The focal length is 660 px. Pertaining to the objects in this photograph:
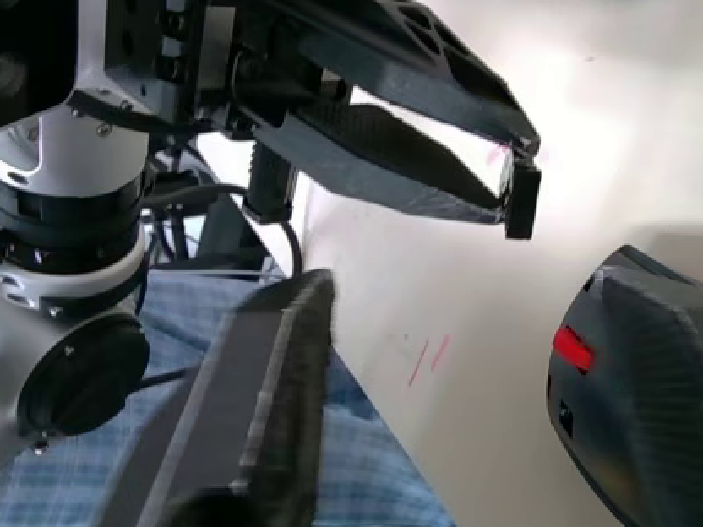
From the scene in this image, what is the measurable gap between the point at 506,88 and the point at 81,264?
221 millimetres

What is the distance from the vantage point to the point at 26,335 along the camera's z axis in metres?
0.298

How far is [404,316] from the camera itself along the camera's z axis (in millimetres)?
282

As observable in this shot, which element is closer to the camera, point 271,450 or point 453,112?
point 271,450

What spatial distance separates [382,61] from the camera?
12.6cm

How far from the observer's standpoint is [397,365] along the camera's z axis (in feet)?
0.916

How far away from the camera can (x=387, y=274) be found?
0.981 feet

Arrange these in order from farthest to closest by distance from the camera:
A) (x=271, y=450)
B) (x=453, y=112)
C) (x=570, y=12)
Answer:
(x=570, y=12)
(x=453, y=112)
(x=271, y=450)

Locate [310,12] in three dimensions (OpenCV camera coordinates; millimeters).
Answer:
(-9, -52, 139)

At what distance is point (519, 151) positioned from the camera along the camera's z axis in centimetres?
11.9

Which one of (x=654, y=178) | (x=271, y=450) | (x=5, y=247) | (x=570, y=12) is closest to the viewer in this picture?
(x=271, y=450)

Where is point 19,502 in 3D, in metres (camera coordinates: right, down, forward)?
(-0.347, 0.250, 0.723)

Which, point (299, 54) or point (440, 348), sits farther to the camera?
point (440, 348)

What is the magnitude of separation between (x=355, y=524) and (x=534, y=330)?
0.698 m

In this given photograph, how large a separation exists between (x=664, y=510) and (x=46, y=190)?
24.4 cm

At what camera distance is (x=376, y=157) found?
13.8 centimetres

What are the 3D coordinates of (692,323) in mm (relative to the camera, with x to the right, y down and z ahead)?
(39, 7, 73)

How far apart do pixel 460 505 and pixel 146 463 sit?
0.187m

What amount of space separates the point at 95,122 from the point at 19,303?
0.314 ft

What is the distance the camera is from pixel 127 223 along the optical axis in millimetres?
293

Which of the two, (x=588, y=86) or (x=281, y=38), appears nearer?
(x=281, y=38)

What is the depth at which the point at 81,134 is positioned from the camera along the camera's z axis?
0.247 m
